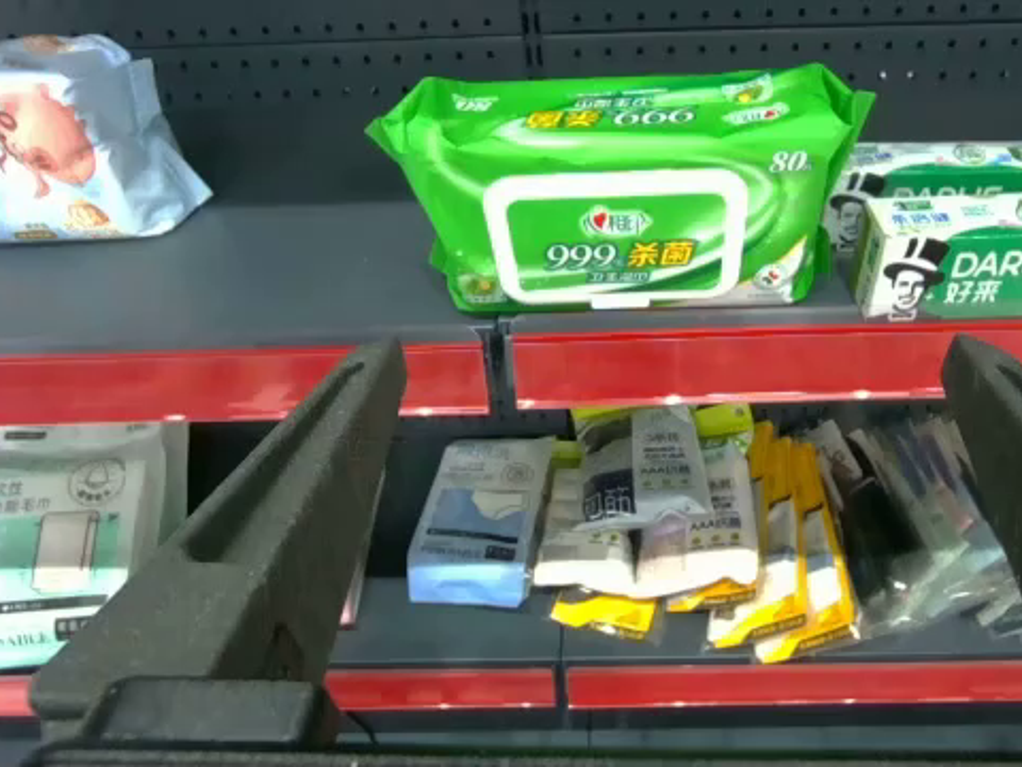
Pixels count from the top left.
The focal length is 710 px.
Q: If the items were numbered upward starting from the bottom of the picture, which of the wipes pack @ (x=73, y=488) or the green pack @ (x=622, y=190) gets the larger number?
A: the green pack
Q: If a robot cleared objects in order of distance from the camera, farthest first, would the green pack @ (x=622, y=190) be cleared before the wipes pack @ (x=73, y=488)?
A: no
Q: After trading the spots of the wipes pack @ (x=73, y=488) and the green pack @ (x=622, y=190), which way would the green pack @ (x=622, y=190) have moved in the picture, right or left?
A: left
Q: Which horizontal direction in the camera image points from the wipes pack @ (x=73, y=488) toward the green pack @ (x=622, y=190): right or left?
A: right
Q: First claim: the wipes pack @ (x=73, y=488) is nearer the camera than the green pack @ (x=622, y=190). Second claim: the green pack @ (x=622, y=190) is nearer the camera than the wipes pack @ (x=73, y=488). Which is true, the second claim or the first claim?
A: the second claim
